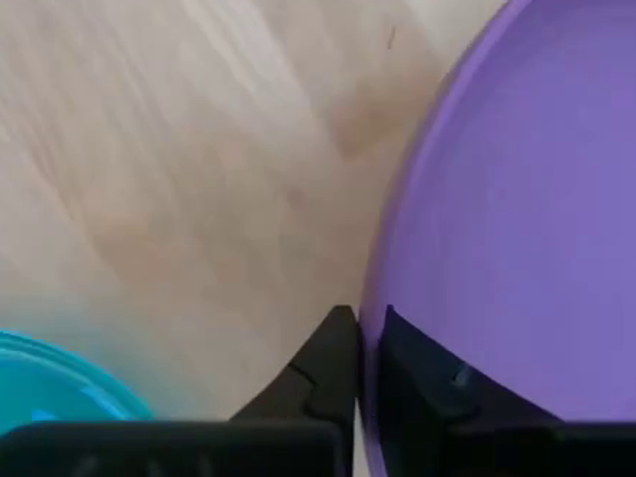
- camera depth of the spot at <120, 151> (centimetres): 16.5
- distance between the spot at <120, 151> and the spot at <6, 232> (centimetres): 5.0
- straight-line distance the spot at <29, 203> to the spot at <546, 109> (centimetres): 16.7
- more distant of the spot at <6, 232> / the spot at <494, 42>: spot at <6, 232>
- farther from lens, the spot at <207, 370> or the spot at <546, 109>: spot at <207, 370>
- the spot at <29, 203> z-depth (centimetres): 16.3
